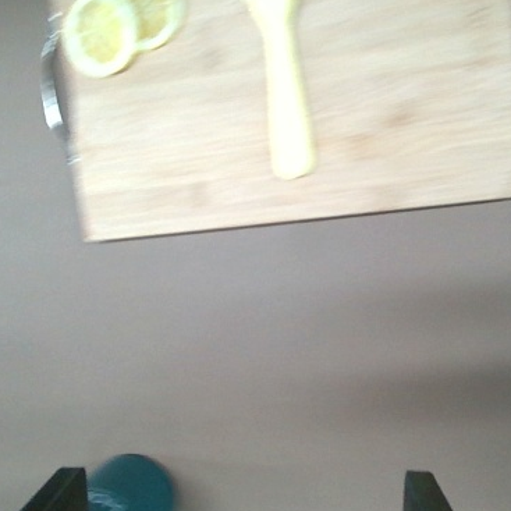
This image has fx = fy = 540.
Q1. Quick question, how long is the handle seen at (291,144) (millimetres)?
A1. 110 mm

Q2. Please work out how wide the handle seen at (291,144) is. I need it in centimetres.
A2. 2.5 cm

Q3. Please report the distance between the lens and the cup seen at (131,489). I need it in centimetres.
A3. 41.7 cm

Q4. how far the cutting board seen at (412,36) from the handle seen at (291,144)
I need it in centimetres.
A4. 10.9 cm

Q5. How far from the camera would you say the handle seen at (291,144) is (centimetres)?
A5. 38.3 cm

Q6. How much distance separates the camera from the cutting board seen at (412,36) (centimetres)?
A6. 36.5 cm

